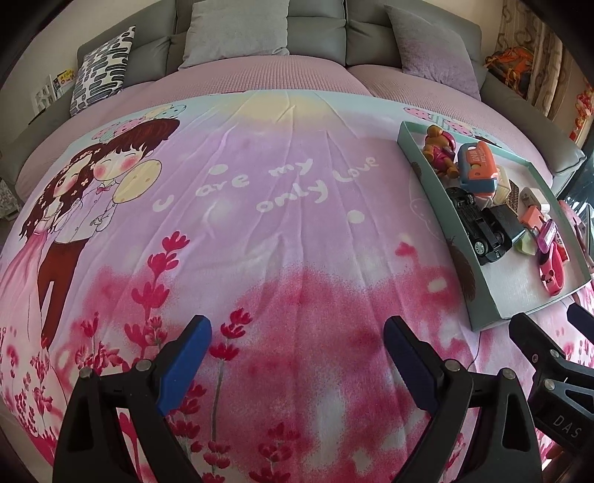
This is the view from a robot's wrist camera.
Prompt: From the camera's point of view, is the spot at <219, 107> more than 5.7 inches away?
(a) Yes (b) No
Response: a

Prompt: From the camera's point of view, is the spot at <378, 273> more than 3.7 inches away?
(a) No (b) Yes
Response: b

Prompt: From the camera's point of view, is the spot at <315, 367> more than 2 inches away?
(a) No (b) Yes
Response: b

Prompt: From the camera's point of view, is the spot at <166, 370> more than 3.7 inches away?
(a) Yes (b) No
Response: b

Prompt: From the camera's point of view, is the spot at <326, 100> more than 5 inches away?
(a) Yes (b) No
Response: a

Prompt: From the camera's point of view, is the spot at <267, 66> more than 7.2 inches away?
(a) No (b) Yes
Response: b

